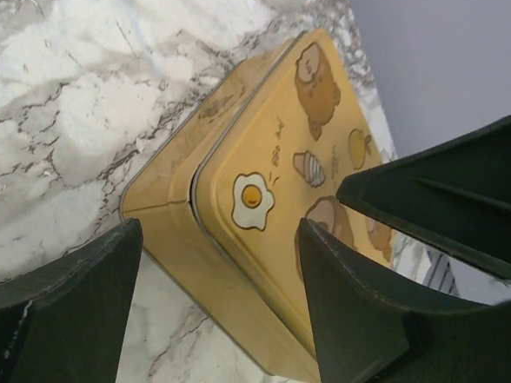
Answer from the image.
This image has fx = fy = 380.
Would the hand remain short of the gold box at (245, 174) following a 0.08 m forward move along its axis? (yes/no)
no
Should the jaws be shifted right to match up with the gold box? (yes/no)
yes
